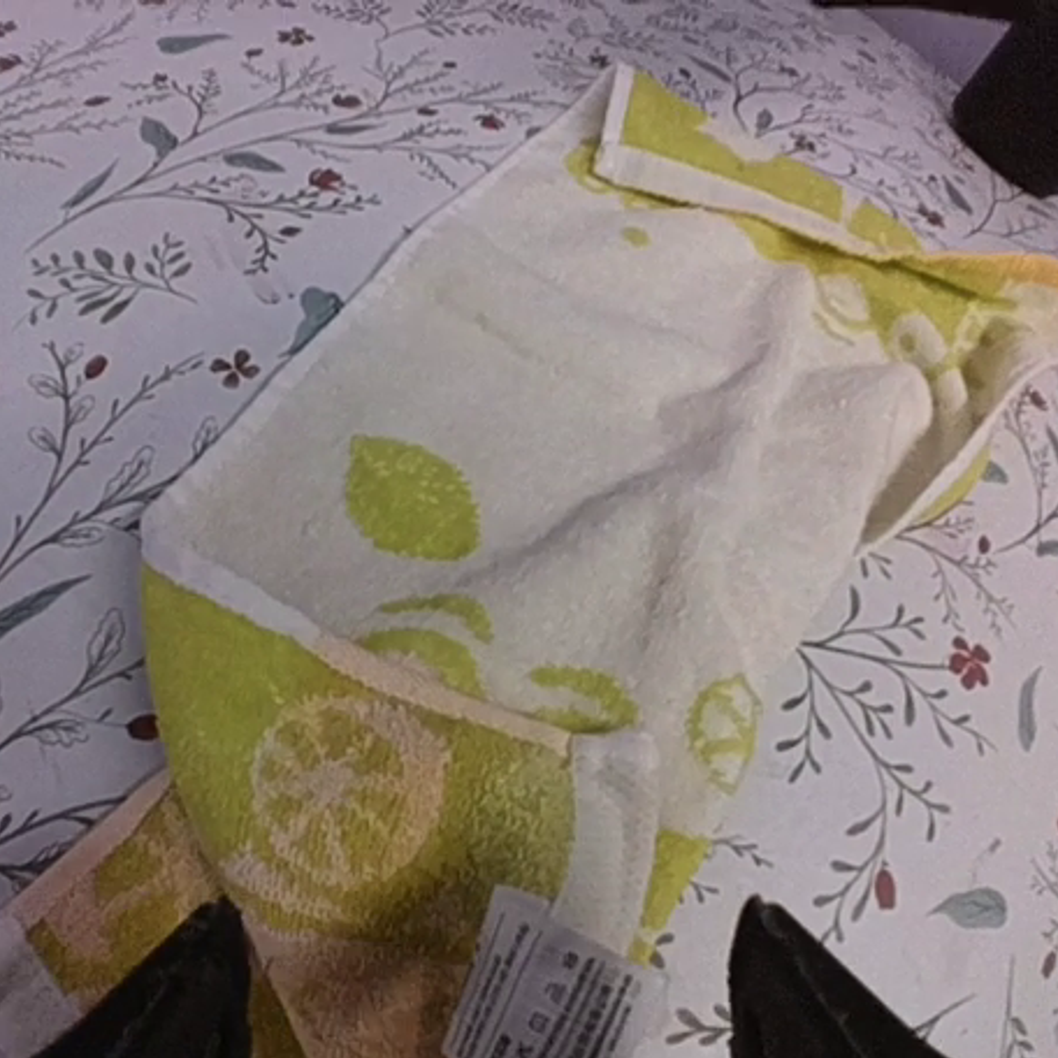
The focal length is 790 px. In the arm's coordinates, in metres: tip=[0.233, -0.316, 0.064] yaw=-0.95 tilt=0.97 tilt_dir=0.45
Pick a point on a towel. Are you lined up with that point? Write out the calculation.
Towel: pixel (481, 590)
Going straight down, the gripper lands at: (442, 947)
Error right in the image ≈ 0.010 m
Error up in the image ≈ 0.075 m
Image right, in the arm's axes = (cos(yaw), sin(yaw)) = (cos(-0.95), sin(-0.95)) = (0.582, -0.813)
Image up, in the arm's axes = (-sin(yaw), cos(yaw)) = (0.813, 0.582)
Move = error right × image right + error up × image up = 0.010 × (0.582, -0.813) + 0.075 × (0.813, 0.582) = (0.067, 0.036) m
Goal = tip + move = (0.233, -0.316) + (0.067, 0.036) = (0.300, -0.280) m
Length of the move = √(0.067² + 0.036²) = 0.076 m
Lined up (within 0.02 m)? 0.076 ≥ 0.02, so no
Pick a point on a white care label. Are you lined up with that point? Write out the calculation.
White care label: pixel (553, 1019)
Going straight down, the gripper lands at: (442, 947)
Error right in the image ≈ 0.012 m
Error up in the image ≈ -0.011 m
Image right, in the arm's axes = (cos(yaw), sin(yaw)) = (cos(-0.95), sin(-0.95)) = (0.582, -0.813)
Image up, in the arm's axes = (-sin(yaw), cos(yaw)) = (0.813, 0.582)
Move = error right × image right + error up × image up = 0.012 × (0.582, -0.813) + (-0.011) × (0.813, 0.582) = (-0.002, -0.016) m
Goal = tip + move = (0.233, -0.316) + (-0.002, -0.016) = (0.231, -0.332) m
Length of the move = √((-0.002)² + (-0.016)²) = 0.016 m
Lined up (within 0.02 m)? 0.016 < 0.02, so yes
